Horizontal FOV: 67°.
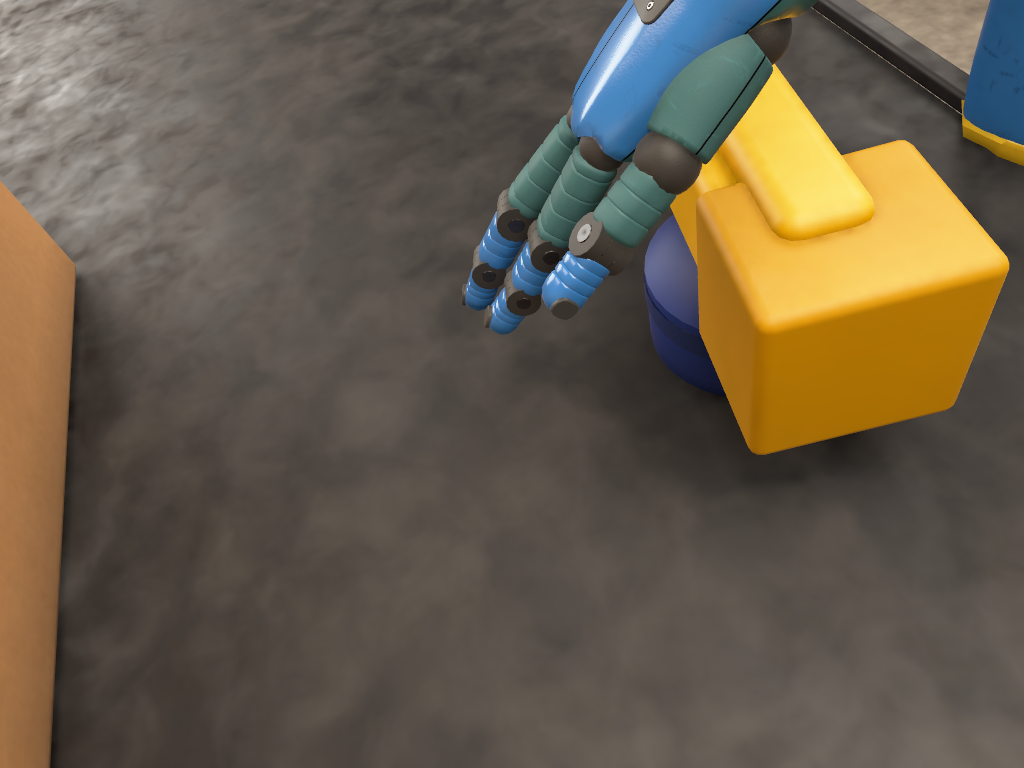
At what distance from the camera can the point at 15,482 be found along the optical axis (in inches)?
16.76

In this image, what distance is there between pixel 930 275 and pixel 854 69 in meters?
0.364

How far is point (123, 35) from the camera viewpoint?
867 mm

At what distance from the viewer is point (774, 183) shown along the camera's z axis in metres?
0.302

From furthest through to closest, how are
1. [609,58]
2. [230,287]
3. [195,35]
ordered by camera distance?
[195,35] > [230,287] > [609,58]

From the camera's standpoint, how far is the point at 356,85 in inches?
27.38

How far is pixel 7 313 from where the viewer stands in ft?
1.592

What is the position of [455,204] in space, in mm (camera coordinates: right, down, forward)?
(-41, -130, 564)

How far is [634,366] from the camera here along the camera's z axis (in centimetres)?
44.2

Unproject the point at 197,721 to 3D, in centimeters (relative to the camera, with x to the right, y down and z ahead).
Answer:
(-14.9, 16.0, 36.8)

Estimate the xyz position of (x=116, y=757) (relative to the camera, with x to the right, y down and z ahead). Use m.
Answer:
(-0.186, 0.176, 0.366)

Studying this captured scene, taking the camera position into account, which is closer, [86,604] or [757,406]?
[757,406]

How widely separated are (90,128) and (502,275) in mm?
615

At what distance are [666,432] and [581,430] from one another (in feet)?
0.149

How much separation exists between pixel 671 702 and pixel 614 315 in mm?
224

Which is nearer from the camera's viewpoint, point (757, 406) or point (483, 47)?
point (757, 406)

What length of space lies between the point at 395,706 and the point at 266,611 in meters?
0.089

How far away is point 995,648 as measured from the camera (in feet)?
1.041

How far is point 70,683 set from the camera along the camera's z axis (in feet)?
1.294

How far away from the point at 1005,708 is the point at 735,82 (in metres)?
0.260

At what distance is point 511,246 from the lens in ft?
1.046

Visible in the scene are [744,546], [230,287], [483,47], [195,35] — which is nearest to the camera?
[744,546]

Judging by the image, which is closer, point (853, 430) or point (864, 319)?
point (864, 319)
